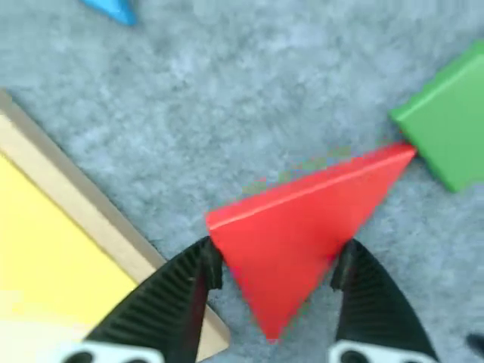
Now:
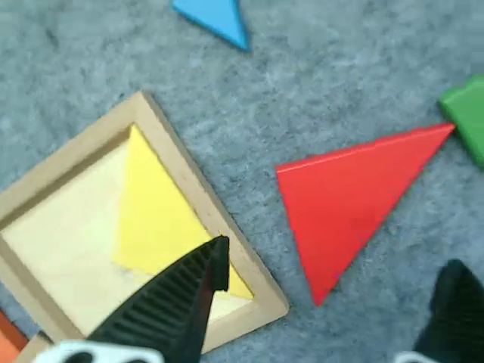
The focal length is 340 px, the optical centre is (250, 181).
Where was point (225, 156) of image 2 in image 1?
[133, 175]
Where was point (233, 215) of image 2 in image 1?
[154, 242]
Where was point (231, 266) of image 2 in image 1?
hidden
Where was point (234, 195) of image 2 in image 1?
[151, 220]
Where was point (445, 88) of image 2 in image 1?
[412, 79]
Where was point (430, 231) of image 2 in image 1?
[387, 249]
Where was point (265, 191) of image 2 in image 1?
[191, 215]
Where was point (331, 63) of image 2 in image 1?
[261, 45]
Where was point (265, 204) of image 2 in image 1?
[192, 229]
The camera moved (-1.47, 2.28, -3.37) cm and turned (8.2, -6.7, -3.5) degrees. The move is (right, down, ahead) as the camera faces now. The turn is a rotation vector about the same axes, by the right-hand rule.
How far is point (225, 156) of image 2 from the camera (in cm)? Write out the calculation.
Same point in image 1: (133, 175)
Lens distortion: small
Without the rotation = (133, 175) rotated by (-8.2, 6.7, 3.5) degrees = (174, 218)
Parallax in y = 218 - 156 = 62 px
Pixels from centre = 218 - 181 = 37 px
Depth = (focal length × move down - pixels from centre × move ahead) / parallax = (340 × 2.28 - 37 × (-3.37)) / 62 = (775.2 - (-124.69)) / 62 = 899.89 / 62 = 14.5 cm
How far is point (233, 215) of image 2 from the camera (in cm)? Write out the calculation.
Same point in image 1: (154, 242)
Lens distortion: small
Without the rotation = (154, 242) rotated by (-8.2, 6.7, 3.5) degrees = (188, 287)
Parallax in y = 287 - 215 = 72 px
Pixels from centre = 287 - 181 = 106 px
Depth = (focal length × move down - pixels from centre × move ahead) / parallax = (340 × 2.28 - 106 × (-3.37)) / 72 = (775.2 - (-357.22)) / 72 = 1132.42 / 72 = 15.7 cm
